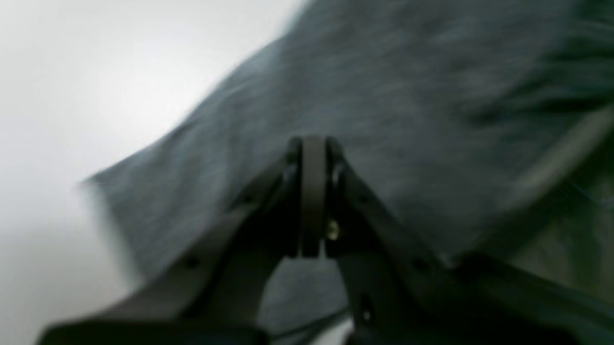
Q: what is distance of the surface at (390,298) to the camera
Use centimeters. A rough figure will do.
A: Roughly 7cm.
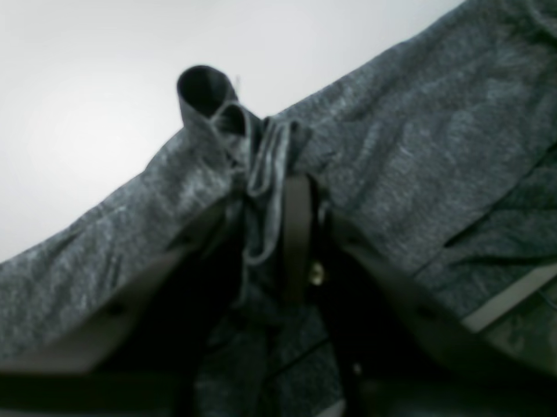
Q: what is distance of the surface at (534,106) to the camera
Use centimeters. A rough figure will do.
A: Roughly 21cm.
